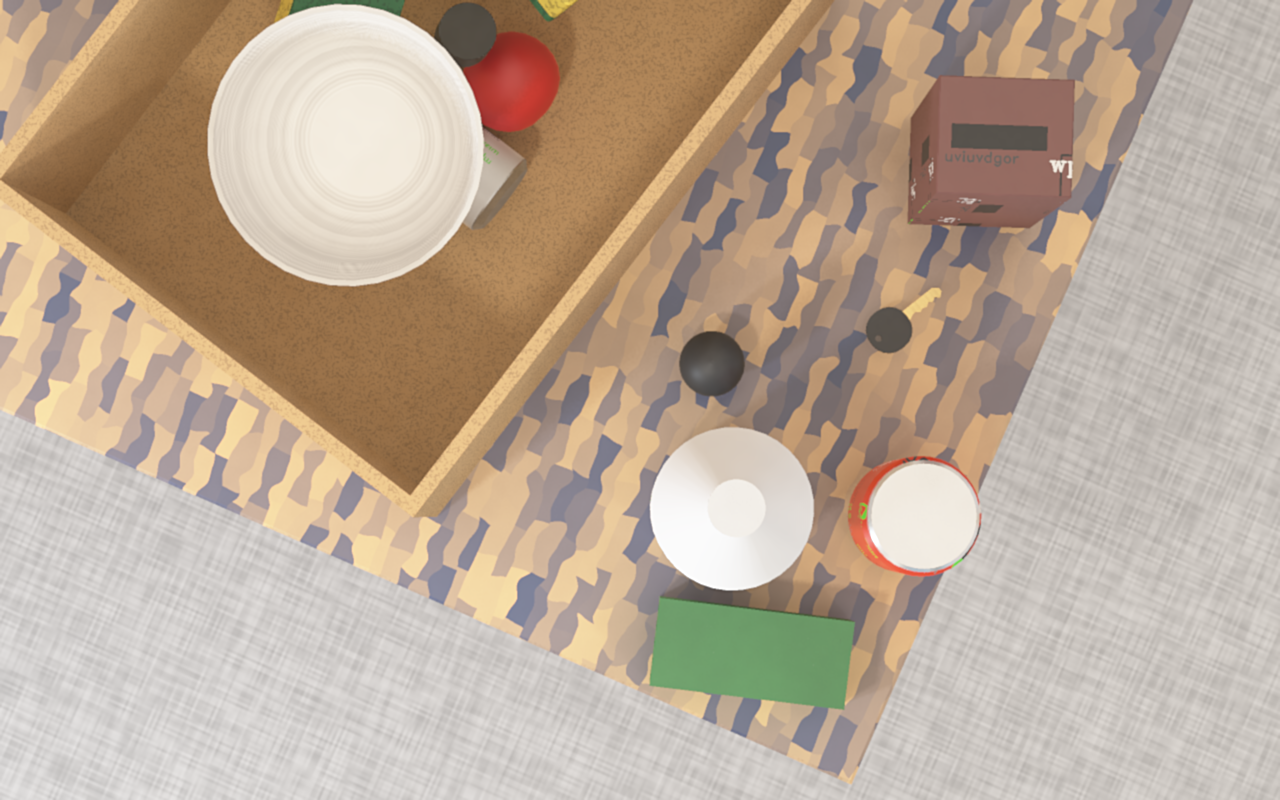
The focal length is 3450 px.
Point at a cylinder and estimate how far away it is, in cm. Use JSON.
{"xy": [466, 33], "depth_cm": 202.0}
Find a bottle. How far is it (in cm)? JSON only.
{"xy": [732, 508], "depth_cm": 178.7}
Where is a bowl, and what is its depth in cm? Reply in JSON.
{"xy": [345, 145], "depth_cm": 196.4}
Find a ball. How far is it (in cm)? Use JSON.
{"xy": [711, 363], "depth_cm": 206.0}
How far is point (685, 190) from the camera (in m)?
2.08
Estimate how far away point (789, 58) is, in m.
2.10
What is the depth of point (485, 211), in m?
2.05
